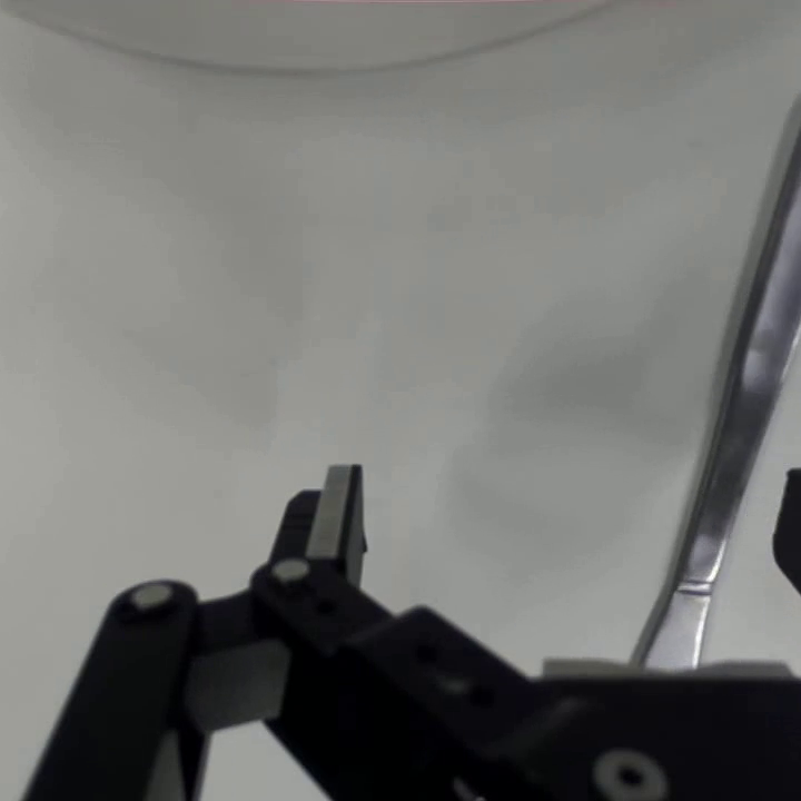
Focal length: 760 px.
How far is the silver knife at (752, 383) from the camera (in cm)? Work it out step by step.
Physical span ≈ 1.2 cm
Opposite edges: (726, 375), (778, 391)
Span in pixels = √((778 − 726)² + (391 − 375)²) = 54 px
Depth = focal length × physical span ÷ span in pixels = 760 × 1.2 ÷ 54 = 16.9 cm
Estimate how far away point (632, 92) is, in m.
0.146
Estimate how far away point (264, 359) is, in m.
0.177
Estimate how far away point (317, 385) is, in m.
0.179
